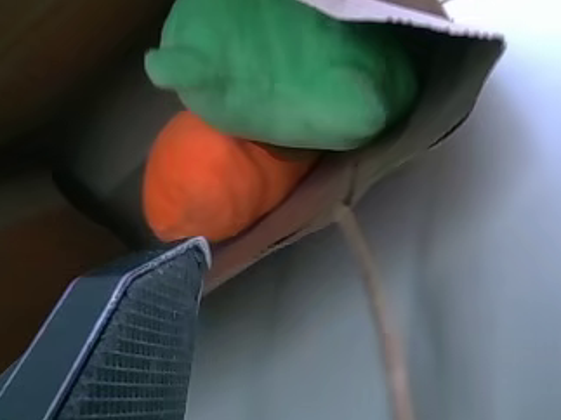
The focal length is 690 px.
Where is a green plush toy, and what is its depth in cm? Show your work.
Pixel: (271, 72)
Opposite edges: (171, 12), (388, 126)
Span in the image = sqrt((388 - 171)**2 + (126 - 12)**2) = 245 px
Actual span ~ 8.5 cm
Distance from the camera = focal length * actual span / span in the image = 690 * 8.5 / 245 = 23.9 cm
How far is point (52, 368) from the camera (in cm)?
6.6
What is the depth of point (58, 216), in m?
0.300
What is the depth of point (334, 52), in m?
0.230
